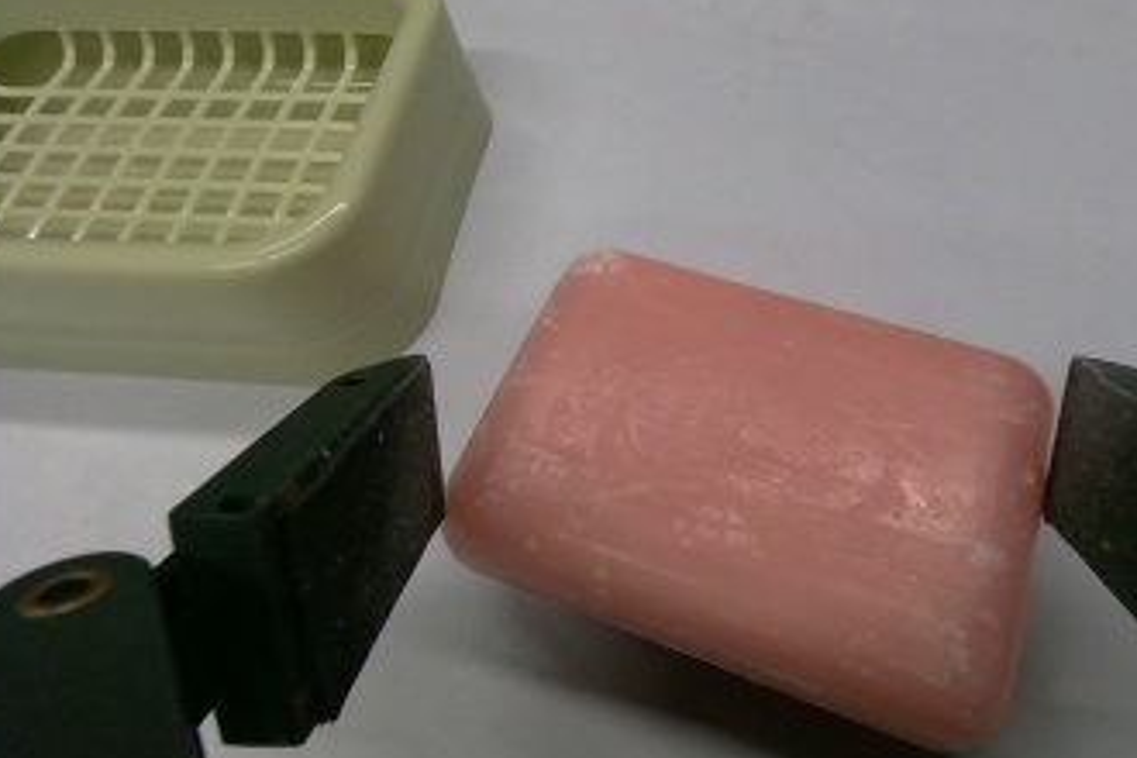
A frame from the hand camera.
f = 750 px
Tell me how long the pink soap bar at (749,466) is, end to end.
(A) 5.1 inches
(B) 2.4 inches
B
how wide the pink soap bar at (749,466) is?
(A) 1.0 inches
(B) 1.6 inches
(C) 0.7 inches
B
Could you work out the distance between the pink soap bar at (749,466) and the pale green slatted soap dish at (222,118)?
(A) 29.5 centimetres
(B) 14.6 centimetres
B
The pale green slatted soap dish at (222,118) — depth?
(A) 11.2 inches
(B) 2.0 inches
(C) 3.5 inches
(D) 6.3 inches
D
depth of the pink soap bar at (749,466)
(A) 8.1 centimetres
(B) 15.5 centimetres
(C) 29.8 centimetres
A
